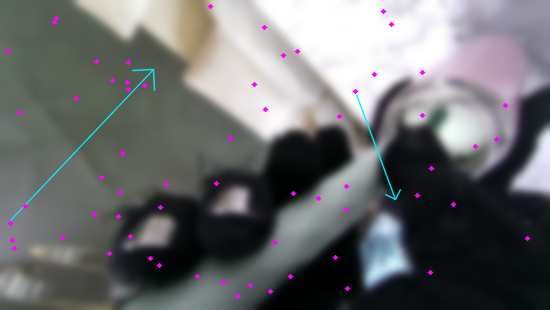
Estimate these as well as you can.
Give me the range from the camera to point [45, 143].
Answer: ~40.9 centimeters
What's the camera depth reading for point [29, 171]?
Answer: ~40.8 centimeters
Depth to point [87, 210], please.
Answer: ~50.0 centimeters
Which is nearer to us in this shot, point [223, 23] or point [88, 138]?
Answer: Point [88, 138]
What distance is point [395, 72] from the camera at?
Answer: ~39.8 centimeters
